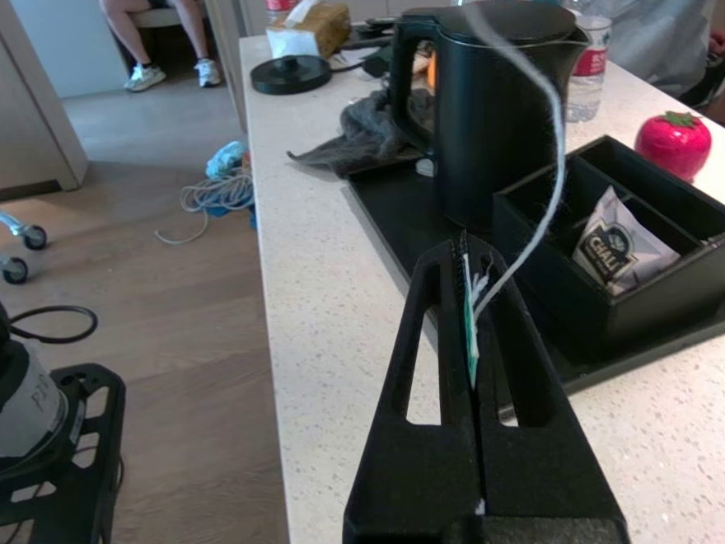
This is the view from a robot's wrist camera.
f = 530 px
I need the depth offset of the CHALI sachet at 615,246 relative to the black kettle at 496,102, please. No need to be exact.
Approximately -0.07 m.
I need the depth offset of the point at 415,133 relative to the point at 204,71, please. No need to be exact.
Approximately -2.79 m.
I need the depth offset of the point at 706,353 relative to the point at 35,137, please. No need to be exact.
Approximately -2.01 m.
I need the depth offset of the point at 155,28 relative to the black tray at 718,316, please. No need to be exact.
Approximately 3.23 m.
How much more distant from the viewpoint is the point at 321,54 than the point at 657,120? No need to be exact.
Roughly 0.41 m farther from the camera.
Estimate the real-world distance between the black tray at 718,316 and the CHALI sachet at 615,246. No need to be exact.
I get 0.11 m.
